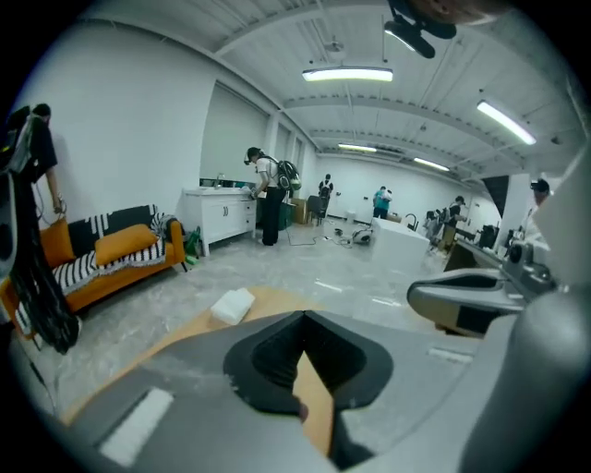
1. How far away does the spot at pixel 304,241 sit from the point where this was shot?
2.331 meters
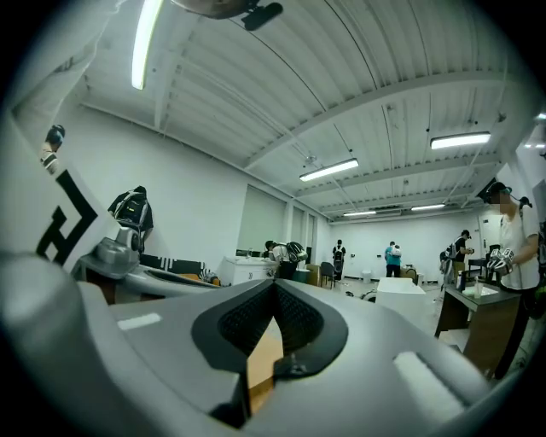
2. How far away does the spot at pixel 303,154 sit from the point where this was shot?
2.088 meters
